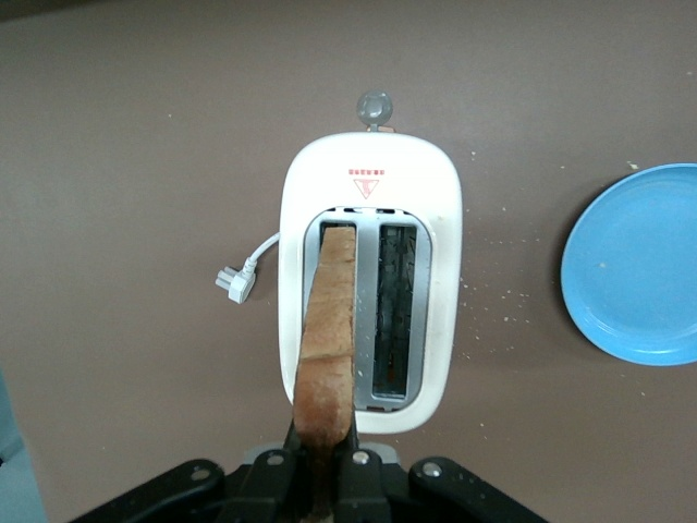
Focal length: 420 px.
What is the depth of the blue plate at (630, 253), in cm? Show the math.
True size ≈ 18.2 cm
Edges: (628, 177), (628, 360)
Size in pixels = 360 − 177 = 183 px
Distance = focal length × true size / size in pixels = 420 × 18.2 / 183 = 41.8 cm
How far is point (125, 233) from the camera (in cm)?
47.7
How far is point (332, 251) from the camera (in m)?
0.209
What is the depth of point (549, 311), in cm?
44.5
